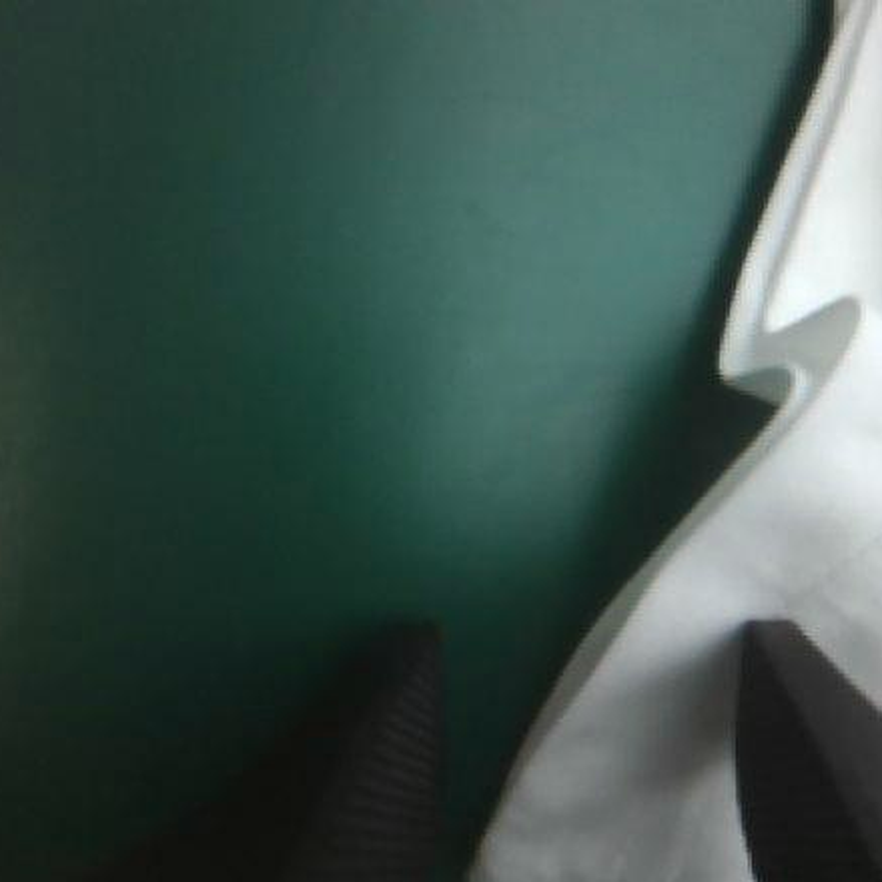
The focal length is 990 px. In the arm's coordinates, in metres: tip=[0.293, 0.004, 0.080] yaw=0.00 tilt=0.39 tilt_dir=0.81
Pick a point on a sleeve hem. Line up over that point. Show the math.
Sleeve hem: pixel (634, 804)
Spot straight below the gripper: (600, 691)
Offset right in the picture ≈ 0.004 m
Offset up in the picture ≈ -0.015 m
Picture right, in the arm's axes = (cos(yaw), sin(yaw)) = (cos(0.00), sin(0.00)) = (1.000, 0.000)
Picture up, in the arm's axes = (-sin(yaw), cos(yaw)) = (0.000, 1.000)
Move = offset right × picture right + offset up × picture up = 0.004 × (1.000, 0.000) + (-0.015) × (0.000, 1.000) = (0.004, -0.015) m
Goal = tip + move = (0.293, 0.004) + (0.004, -0.015) = (0.297, -0.011) m
Distance to move = √(0.004² + (-0.015)²) = 0.016 m
Lined up before moving (within 0.02 m)? 0.016 < 0.02, so yes
